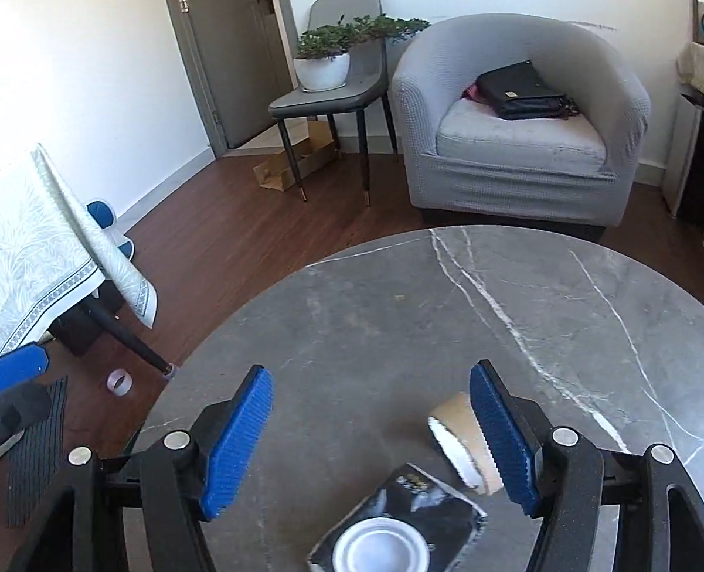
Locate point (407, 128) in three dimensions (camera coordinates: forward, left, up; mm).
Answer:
(909, -149, 429)

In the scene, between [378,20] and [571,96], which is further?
[378,20]

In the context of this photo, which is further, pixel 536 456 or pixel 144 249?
pixel 144 249

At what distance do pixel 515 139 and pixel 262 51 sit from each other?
7.225 feet

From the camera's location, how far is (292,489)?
18.5 cm

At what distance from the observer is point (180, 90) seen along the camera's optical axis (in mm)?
1815

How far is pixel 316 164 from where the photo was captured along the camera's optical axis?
65.41 inches

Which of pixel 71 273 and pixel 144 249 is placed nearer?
pixel 71 273

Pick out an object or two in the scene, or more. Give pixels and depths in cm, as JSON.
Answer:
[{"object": "white plastic lid", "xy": [380, 557], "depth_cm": 12.6}, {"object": "chair", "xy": [344, 94], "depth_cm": 113.7}, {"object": "cardboard tape core", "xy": [464, 439], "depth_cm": 14.9}, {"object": "grey armchair", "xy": [523, 123], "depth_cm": 86.5}, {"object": "black wrapper", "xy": [435, 518], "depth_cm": 14.0}, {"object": "wooden floor", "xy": [194, 228], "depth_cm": 154.3}]

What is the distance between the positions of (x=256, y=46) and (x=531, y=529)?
9.266ft

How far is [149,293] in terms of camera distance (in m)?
0.638

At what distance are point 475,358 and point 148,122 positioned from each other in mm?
2199

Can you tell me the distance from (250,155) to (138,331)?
1.391 meters

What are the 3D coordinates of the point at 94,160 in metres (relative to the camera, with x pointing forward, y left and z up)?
(1.481, 1.393, 0.652)

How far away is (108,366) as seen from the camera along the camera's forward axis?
39.64 inches

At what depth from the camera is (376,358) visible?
242mm

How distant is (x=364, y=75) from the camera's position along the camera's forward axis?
1286mm

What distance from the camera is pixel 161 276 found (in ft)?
4.313
